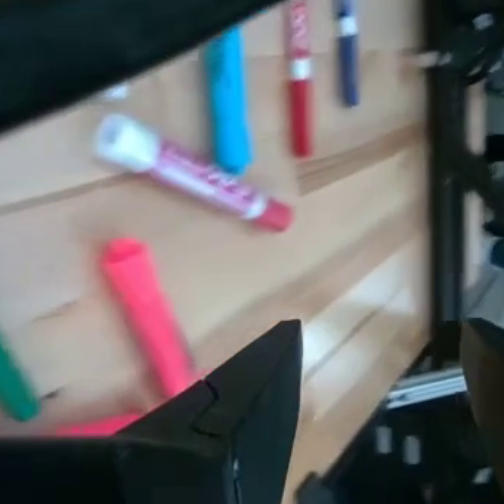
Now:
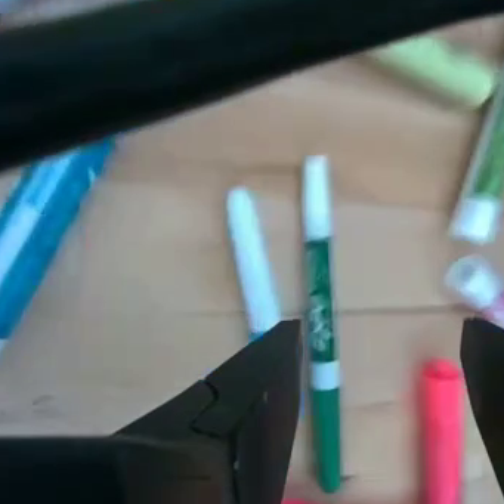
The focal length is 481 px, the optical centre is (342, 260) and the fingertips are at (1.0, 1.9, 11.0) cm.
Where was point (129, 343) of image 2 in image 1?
out of view
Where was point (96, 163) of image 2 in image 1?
out of view
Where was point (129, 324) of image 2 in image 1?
out of view
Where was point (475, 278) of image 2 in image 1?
[124, 138]
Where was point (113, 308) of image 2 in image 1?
out of view
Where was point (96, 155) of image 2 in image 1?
out of view
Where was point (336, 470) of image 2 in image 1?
[27, 394]
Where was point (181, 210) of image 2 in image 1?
out of view
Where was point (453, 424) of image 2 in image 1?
[154, 298]
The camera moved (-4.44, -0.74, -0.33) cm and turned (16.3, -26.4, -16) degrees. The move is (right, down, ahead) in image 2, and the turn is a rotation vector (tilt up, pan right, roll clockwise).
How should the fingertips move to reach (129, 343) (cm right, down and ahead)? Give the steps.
Match in image 1: out of view, so can't triangulate
Depth ≈ 16.0 cm
Right of the camera = (x − centre x) × depth / focal length = (129 − 342) × 16.0 / 481 = -7.1 cm
Down from the camera = (y − centre y) × depth / focal length = (343 − 260) × 16.0 / 481 = 2.8 cm
From the fingertips = (right, down, depth) − fingertips = (-7.1, 2.8, 16.0) − (1.0, 1.9, 11.0) = (-8.1, 0.9, 5.0) cm
Between the fingers? no
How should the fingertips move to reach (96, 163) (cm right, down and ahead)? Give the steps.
Match in image 1: out of view, so can't triangulate
Depth ≈ 13.7 cm
Right of the camera = (x − centre x) × depth / focal length = (96 − 342) × 13.7 / 481 = -7.0 cm
Down from the camera = (y − centre y) × depth / focal length = (163 − 260) × 13.7 / 481 = -2.8 cm
From the fingertips = (right, down, depth) − fingertips = (-7.0, -2.8, 13.7) − (1.0, 1.9, 11.0) = (-8.0, -4.7, 2.7) cm
Between the fingers? no
